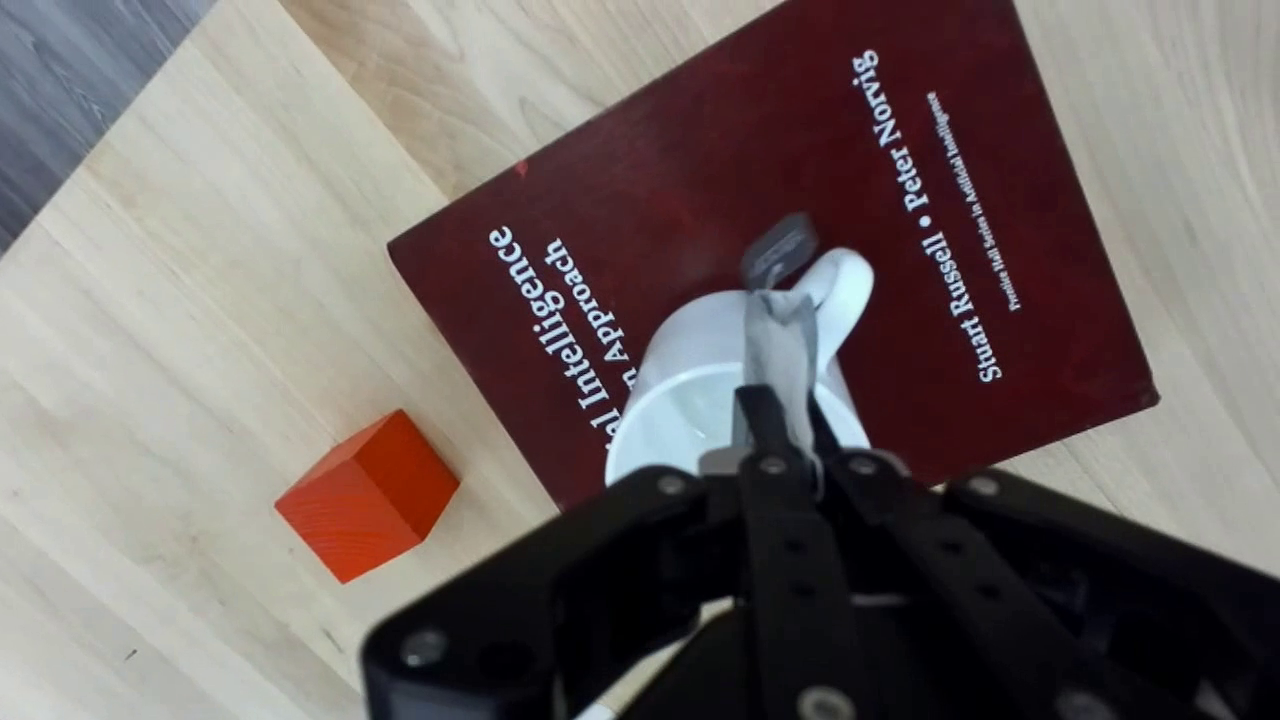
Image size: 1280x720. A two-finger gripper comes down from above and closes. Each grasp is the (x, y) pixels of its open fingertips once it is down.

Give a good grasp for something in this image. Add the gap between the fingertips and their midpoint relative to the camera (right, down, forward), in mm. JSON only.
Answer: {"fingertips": [[314, 442], [439, 532]], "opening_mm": 73, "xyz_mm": [-129, 61, 355]}

